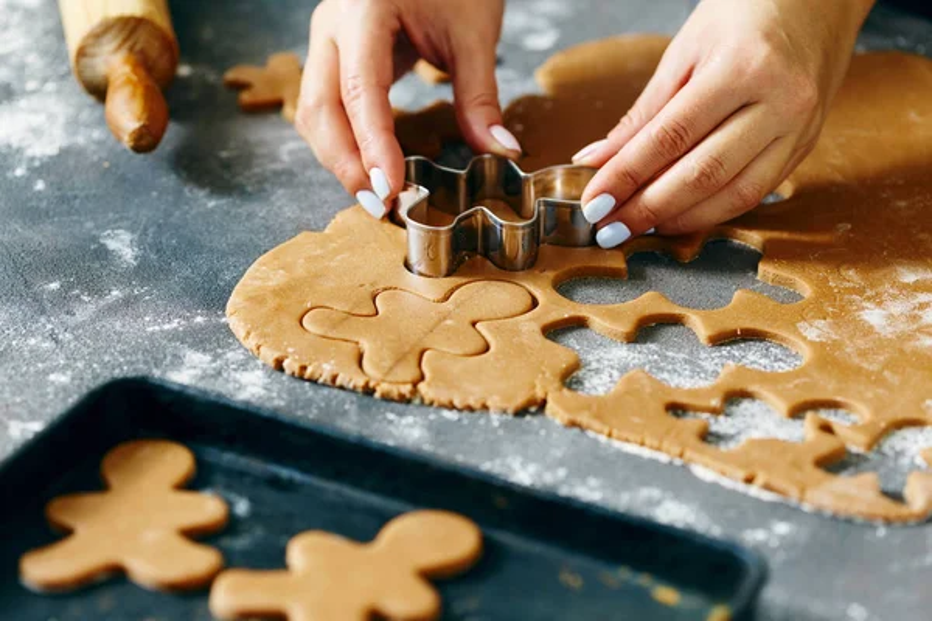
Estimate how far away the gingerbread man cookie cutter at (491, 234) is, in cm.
85.1
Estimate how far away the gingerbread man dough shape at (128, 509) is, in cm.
72.1
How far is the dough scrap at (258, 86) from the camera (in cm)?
100.7
